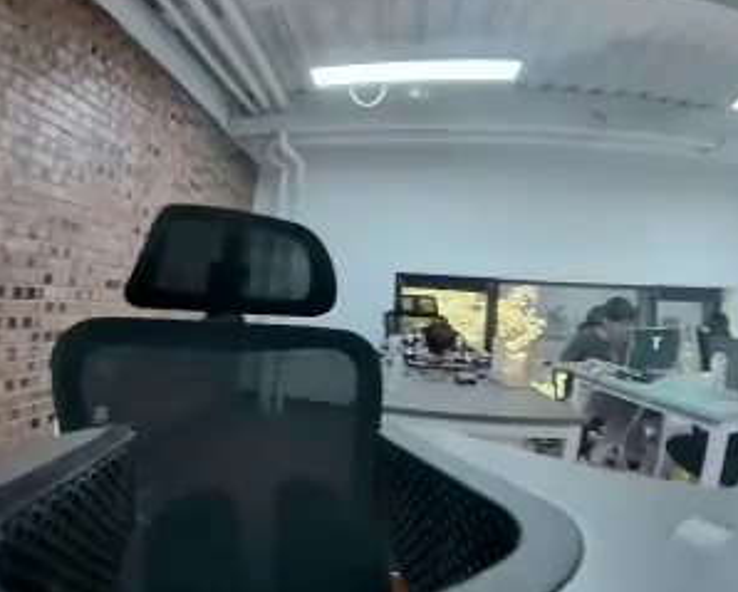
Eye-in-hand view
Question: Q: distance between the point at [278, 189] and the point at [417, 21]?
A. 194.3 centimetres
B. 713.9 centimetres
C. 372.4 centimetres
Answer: A. 194.3 centimetres

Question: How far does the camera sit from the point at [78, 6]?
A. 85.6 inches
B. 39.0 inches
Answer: B. 39.0 inches

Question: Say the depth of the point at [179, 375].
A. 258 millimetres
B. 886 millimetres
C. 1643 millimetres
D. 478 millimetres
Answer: D. 478 millimetres

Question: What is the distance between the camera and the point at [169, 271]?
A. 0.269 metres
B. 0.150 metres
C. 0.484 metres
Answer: C. 0.484 metres

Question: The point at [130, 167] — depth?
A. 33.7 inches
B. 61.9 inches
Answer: B. 61.9 inches

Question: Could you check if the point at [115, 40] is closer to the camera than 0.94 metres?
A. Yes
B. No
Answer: B. No

